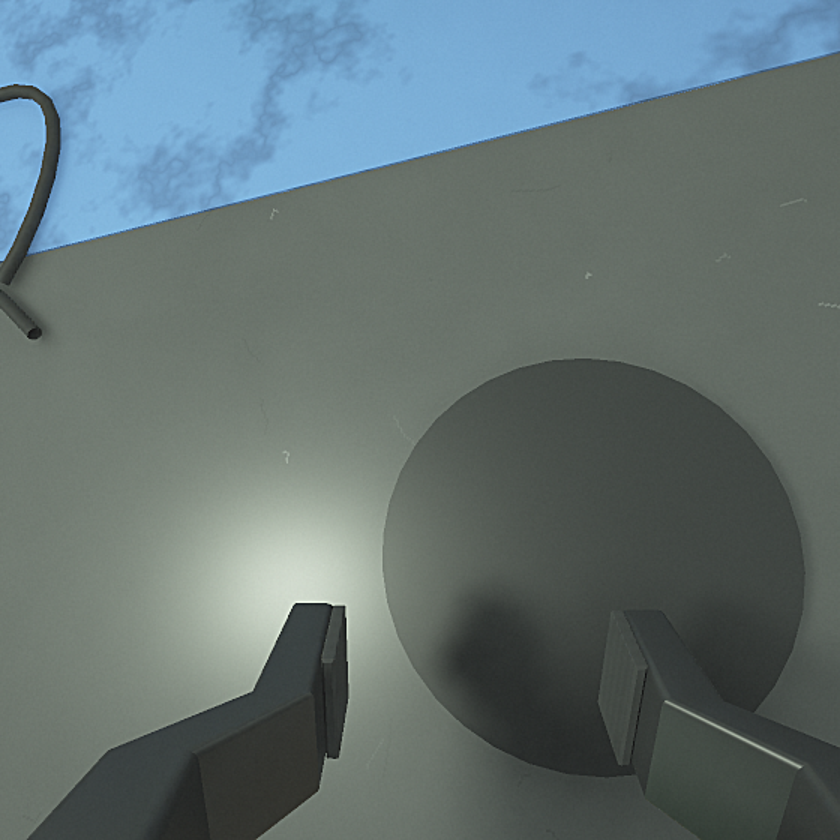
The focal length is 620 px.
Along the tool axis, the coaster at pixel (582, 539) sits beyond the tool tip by 1.4in.
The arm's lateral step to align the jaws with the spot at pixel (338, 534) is 1.3in left.
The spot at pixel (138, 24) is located 9.8in from the end effector's fingertips.
